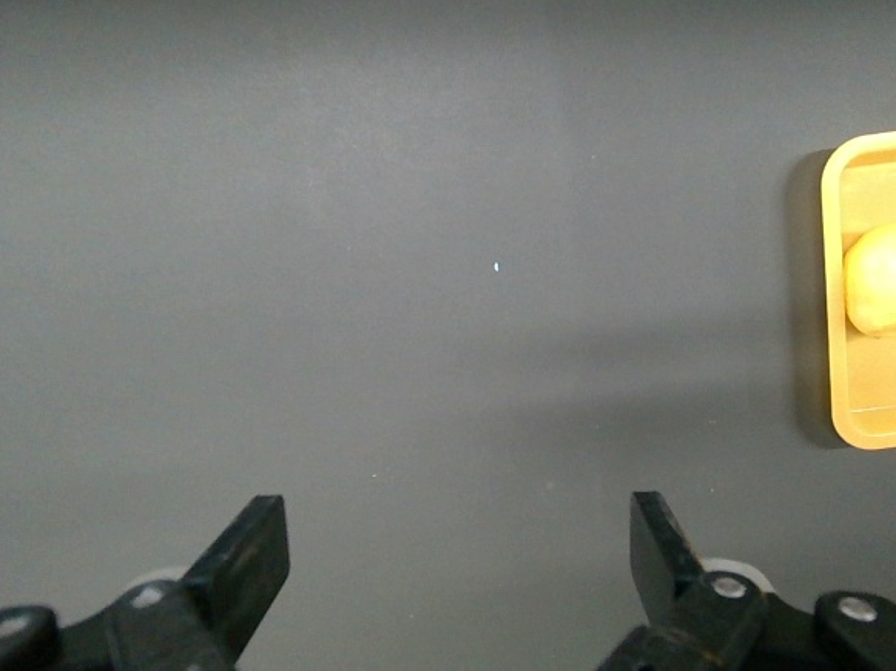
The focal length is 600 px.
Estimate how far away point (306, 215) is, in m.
0.511
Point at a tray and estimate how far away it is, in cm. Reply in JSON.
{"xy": [864, 424], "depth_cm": 51.8}
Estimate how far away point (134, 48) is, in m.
0.491
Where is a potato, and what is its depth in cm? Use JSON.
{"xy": [887, 281], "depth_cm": 46.9}
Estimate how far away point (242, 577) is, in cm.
12.5
